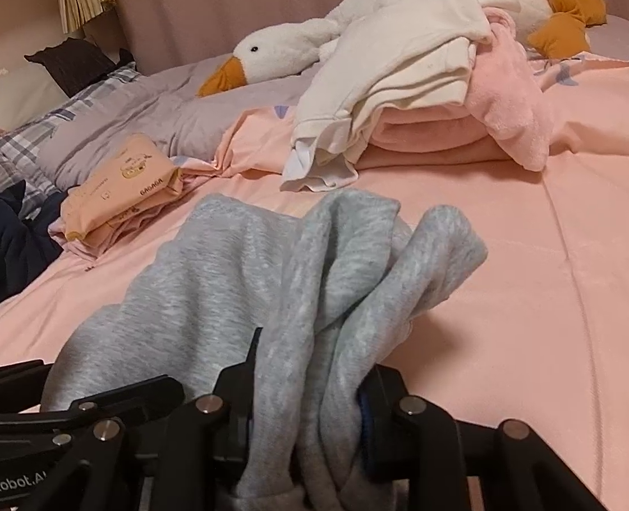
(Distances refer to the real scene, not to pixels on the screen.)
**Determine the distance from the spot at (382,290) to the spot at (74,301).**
About 14.4 inches.

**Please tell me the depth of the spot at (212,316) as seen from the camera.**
Depth: 5.9 inches.

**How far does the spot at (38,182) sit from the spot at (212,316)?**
My estimate is 32.9 inches.

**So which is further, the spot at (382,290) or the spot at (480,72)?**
It would be the spot at (480,72).

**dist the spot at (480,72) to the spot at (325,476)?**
About 11.2 inches, straight-line.

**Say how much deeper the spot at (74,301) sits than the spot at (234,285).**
About 6.3 inches further away.

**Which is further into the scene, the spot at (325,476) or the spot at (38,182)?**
My answer is the spot at (38,182).

